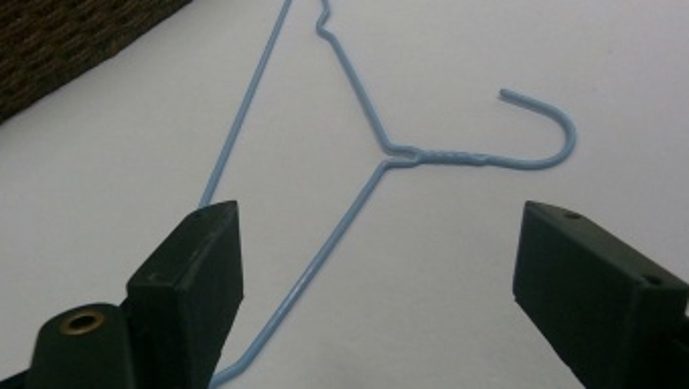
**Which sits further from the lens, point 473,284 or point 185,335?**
point 473,284

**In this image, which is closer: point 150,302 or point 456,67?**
point 150,302

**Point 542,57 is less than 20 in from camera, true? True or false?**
true

